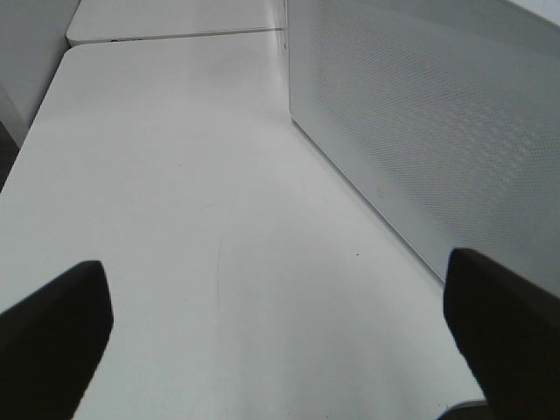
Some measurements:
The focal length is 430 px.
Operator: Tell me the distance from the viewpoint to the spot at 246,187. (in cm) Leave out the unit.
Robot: 49
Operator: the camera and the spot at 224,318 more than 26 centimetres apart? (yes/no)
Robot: Yes.
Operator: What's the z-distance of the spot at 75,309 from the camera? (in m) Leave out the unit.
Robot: 0.10
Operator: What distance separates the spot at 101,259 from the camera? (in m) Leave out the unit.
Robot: 0.43
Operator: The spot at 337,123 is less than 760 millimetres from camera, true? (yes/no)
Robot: Yes.
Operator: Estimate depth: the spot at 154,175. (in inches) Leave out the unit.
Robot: 20
